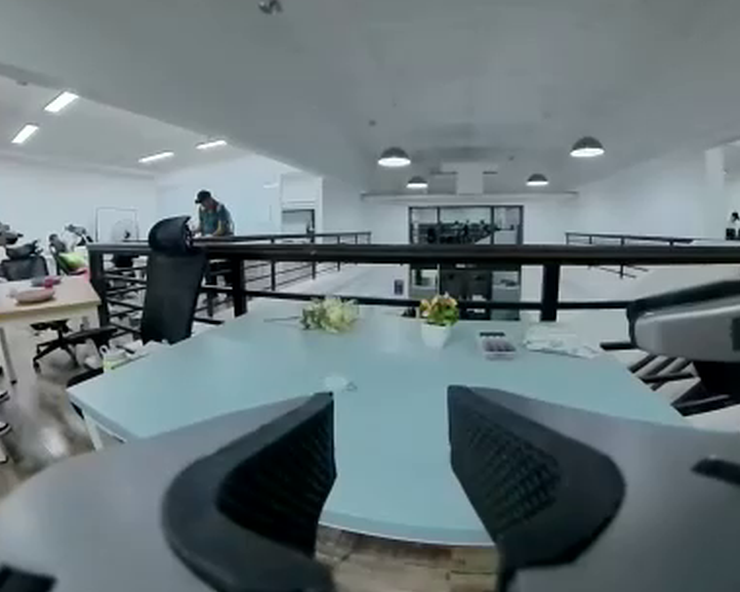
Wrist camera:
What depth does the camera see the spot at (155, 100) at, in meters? around 1.946 m
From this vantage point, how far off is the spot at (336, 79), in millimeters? around 3285 mm
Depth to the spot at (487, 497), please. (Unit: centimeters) around 7.7 cm
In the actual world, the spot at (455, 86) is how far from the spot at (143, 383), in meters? around 4.648 m
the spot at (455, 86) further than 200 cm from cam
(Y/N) Y
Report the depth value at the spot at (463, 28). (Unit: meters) around 2.322 m
